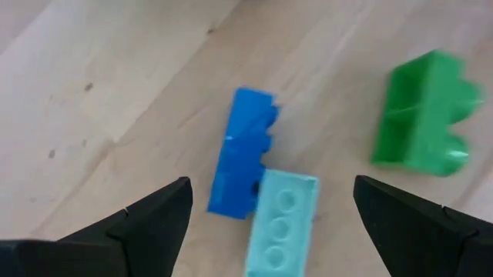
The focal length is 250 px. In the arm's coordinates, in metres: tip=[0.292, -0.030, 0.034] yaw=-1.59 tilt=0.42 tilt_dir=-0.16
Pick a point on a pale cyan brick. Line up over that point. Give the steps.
Pale cyan brick: pixel (281, 223)
Going straight down, the gripper lands at: (263, 178)
Gap right in the picture ~ 0.011 m
Gap up in the picture ~ -0.026 m
Picture right, in the arm's axes = (cos(yaw), sin(yaw)) = (cos(-1.59), sin(-1.59)) = (-0.019, -1.000)
Picture up, in the arm's axes = (-sin(yaw), cos(yaw)) = (1.000, -0.019)
Move = gap right * picture right + gap up * picture up = 0.011 * (-0.019, -1.000) + (-0.026) * (1.000, -0.019) = (-0.026, -0.011) m
Target = tip + move = (0.292, -0.030) + (-0.026, -0.011) = (0.266, -0.041) m
Distance to move = sqrt((-0.026)**2 + (-0.011)**2) = 0.028 m
Lined up already (within 0.02 m)? 0.028 >= 0.02, so no
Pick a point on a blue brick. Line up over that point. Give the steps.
Blue brick: pixel (243, 152)
Going straight down, the gripper lands at: (263, 178)
Gap right in the picture ~ -0.011 m
Gap up in the picture ~ 0.015 m
Picture right, in the arm's axes = (cos(yaw), sin(yaw)) = (cos(-1.59), sin(-1.59)) = (-0.019, -1.000)
Picture up, in the arm's axes = (-sin(yaw), cos(yaw)) = (1.000, -0.019)
Move = gap right * picture right + gap up * picture up = -0.011 * (-0.019, -1.000) + 0.015 * (1.000, -0.019) = (0.015, 0.011) m
Target = tip + move = (0.292, -0.030) + (0.015, 0.011) = (0.307, -0.019) m
Distance to move = sqrt(0.015**2 + 0.011**2) = 0.019 m
Lined up already (within 0.02 m)? 0.019 < 0.02, so yes
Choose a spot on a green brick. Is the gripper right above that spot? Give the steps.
Green brick: pixel (424, 115)
Going straight down, the gripper lands at: (263, 178)
Gap right in the picture ~ 0.080 m
Gap up in the picture ~ 0.033 m
Picture right, in the arm's axes = (cos(yaw), sin(yaw)) = (cos(-1.59), sin(-1.59)) = (-0.019, -1.000)
Picture up, in the arm's axes = (-sin(yaw), cos(yaw)) = (1.000, -0.019)
Move = gap right * picture right + gap up * picture up = 0.080 * (-0.019, -1.000) + 0.033 * (1.000, -0.019) = (0.031, -0.081) m
Target = tip + move = (0.292, -0.030) + (0.031, -0.081) = (0.323, -0.111) m
Distance to move = sqrt(0.031**2 + (-0.081)**2) = 0.087 m
Lined up (within 0.02 m)? 0.087 >= 0.02, so no
